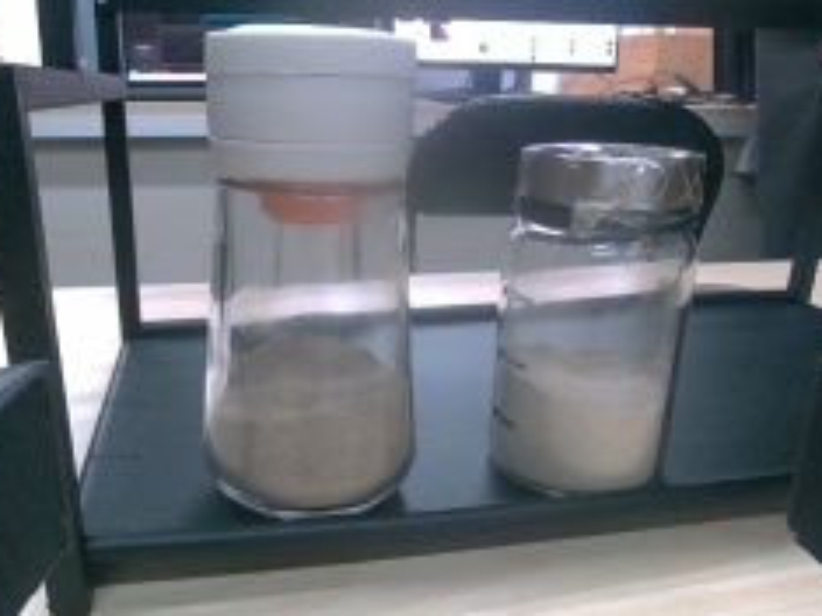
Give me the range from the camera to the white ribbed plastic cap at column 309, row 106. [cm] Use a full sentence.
From the lens, the white ribbed plastic cap at column 309, row 106 is about 21.2 cm away.
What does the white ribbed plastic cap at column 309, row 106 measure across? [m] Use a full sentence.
The real width of the white ribbed plastic cap at column 309, row 106 is roughly 0.042 m.
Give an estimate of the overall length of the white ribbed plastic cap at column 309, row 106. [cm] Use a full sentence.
The physical length of the white ribbed plastic cap at column 309, row 106 comes to roughly 5.9 cm.
